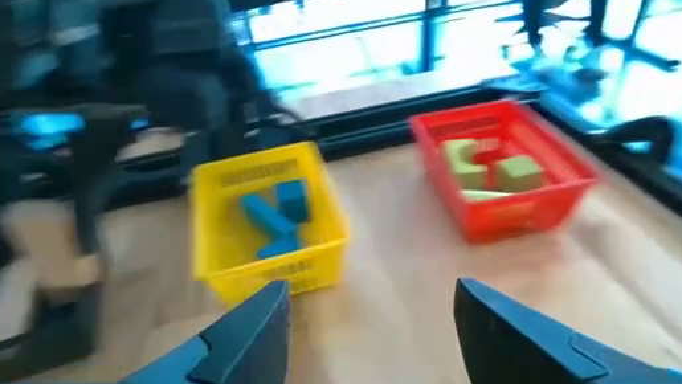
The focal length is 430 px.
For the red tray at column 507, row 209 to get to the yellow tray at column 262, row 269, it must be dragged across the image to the left.
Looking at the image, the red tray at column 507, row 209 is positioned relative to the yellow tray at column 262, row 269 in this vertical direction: up.
